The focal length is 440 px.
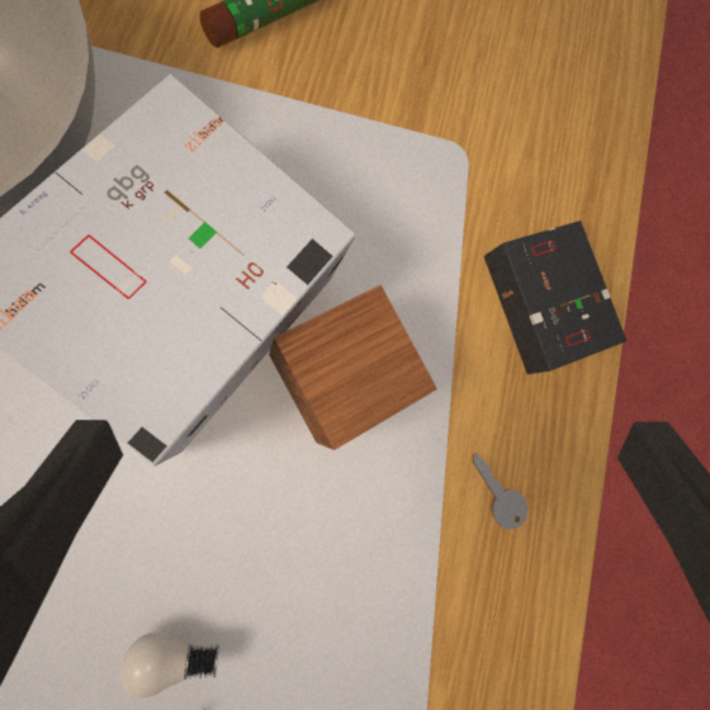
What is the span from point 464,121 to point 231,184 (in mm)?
193

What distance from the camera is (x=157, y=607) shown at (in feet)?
0.724

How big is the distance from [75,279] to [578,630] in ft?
1.081

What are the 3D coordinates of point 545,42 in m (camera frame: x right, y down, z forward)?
(0.141, -0.231, 0.329)

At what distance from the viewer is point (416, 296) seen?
275mm

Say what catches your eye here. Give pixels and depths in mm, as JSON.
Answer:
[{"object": "bulb", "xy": [164, 663], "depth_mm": 199}, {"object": "key", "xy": [502, 498], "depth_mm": 268}, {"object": "box", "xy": [160, 269], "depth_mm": 176}, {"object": "cube", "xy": [350, 368], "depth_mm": 201}]

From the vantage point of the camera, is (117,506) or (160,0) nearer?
(117,506)

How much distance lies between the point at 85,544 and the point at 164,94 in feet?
0.691

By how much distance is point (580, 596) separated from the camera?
0.275 metres

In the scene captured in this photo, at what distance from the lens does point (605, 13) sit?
34.6 centimetres

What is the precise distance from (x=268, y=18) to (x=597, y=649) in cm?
149.2

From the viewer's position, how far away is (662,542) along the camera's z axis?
1.252 meters

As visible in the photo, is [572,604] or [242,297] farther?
[572,604]

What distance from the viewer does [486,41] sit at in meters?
0.317

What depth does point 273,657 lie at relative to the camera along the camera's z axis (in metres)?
0.230

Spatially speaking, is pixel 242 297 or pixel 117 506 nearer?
pixel 242 297

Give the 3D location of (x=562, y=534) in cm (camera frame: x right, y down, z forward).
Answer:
(13.0, 11.2, 27.8)

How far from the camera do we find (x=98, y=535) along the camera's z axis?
8.63 inches
